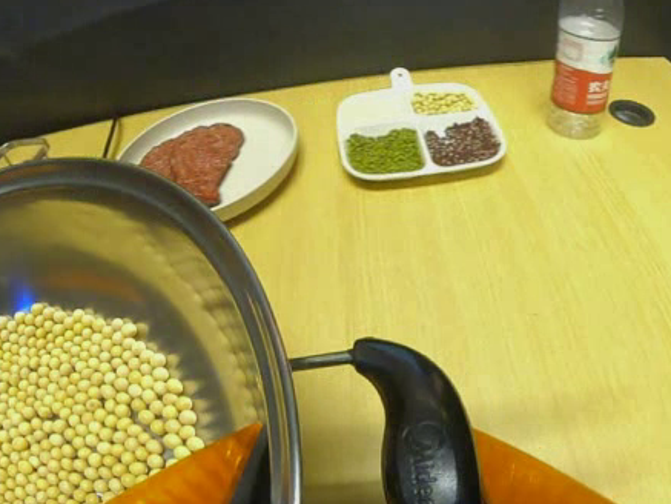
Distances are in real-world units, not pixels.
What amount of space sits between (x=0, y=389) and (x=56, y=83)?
0.549 meters

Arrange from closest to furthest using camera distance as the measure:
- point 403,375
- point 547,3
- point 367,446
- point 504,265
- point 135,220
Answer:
point 403,375, point 135,220, point 367,446, point 504,265, point 547,3

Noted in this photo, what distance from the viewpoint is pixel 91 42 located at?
515 mm

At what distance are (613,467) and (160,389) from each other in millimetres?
262

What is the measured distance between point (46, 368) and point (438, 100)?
48.6 cm

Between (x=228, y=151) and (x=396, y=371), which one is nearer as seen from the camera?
(x=396, y=371)

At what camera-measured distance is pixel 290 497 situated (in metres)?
0.100

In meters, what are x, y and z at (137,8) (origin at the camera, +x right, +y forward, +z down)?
(-0.240, 0.487, -0.327)

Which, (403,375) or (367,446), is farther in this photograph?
(367,446)

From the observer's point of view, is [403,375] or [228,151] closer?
[403,375]

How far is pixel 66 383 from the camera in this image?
18.6 cm

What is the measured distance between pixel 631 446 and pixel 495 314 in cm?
14.8

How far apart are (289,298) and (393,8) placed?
0.400m

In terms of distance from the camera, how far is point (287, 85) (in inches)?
23.73

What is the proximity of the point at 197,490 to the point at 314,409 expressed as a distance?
22.5cm

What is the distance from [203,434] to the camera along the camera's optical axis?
0.169 m

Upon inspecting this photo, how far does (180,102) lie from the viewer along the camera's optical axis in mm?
612

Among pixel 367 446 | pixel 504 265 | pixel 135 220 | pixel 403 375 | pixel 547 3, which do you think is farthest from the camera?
pixel 547 3

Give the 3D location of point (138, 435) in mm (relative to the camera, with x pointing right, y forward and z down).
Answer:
(-77, 170, 82)

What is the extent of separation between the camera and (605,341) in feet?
0.997

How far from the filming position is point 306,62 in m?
0.574

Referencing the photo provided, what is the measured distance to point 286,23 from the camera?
527mm

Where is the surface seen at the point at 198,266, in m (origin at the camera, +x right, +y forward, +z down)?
(-0.048, 0.168, 0.006)
